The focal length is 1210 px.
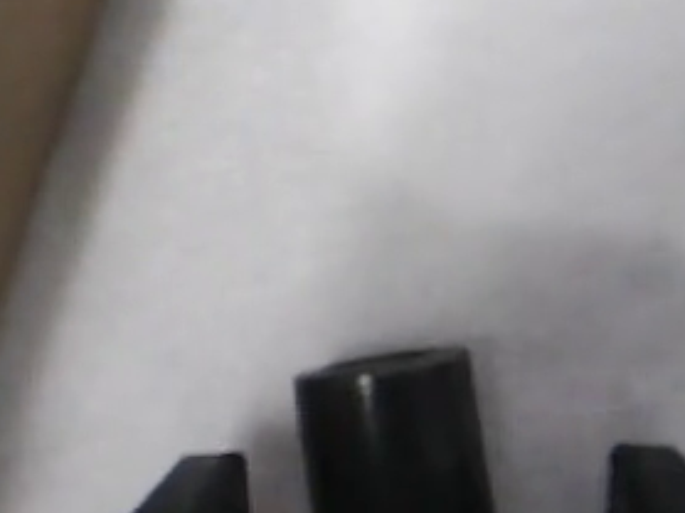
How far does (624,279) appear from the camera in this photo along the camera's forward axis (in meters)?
0.126

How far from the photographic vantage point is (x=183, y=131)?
0.133 meters

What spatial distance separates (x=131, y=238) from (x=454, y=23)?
0.042 metres

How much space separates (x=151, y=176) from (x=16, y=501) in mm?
38

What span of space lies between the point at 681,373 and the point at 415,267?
3.0 centimetres

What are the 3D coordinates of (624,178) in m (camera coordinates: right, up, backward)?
(0.030, 0.008, -0.126)

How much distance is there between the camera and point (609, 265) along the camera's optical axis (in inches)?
4.99

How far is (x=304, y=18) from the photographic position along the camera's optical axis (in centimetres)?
13.2

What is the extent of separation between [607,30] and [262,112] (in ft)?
0.125

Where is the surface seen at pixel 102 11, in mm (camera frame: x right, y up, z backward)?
(-26, 27, -134)

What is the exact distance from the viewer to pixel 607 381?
0.127 meters

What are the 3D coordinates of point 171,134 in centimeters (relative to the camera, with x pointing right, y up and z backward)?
(-1.9, 1.3, -13.4)

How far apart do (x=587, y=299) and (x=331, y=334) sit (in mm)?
28

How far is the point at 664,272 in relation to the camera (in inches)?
4.95

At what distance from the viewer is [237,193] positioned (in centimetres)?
13.3

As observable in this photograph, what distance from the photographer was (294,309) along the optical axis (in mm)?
132

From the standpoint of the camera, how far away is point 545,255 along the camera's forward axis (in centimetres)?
12.8
